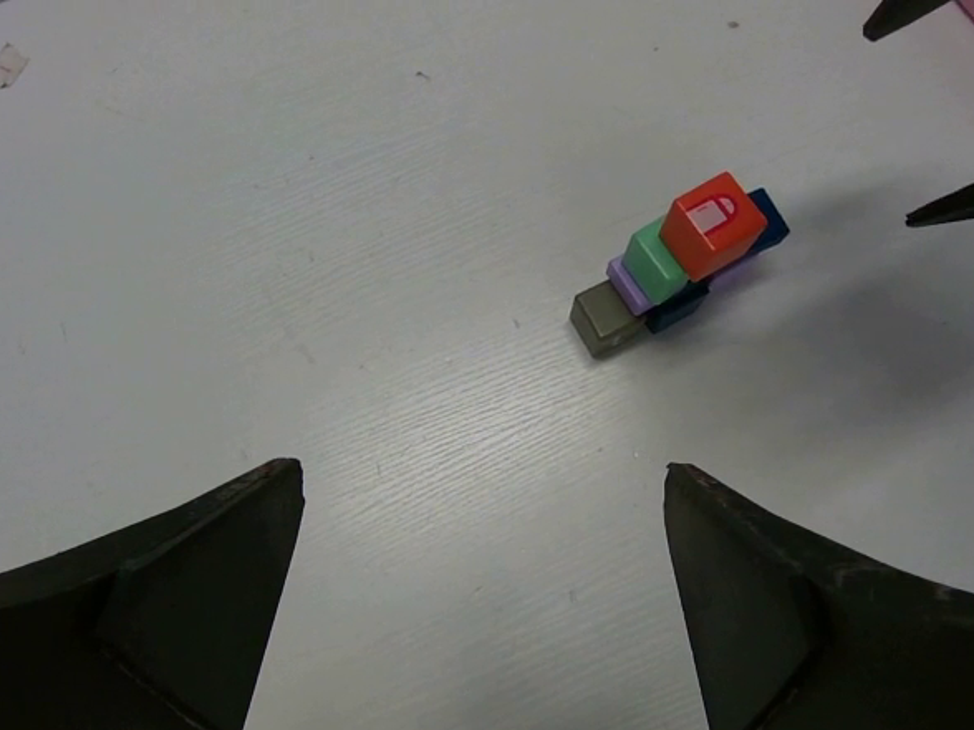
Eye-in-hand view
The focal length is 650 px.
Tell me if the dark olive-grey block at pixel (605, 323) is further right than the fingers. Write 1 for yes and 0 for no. 1
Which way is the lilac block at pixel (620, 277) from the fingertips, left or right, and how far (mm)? right 64 mm
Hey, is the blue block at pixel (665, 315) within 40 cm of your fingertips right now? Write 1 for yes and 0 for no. 1
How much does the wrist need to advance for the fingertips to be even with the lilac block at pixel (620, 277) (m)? approximately 0.180 m
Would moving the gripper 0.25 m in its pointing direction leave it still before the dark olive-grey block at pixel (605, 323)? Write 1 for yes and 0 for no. 0
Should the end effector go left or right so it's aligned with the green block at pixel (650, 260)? right
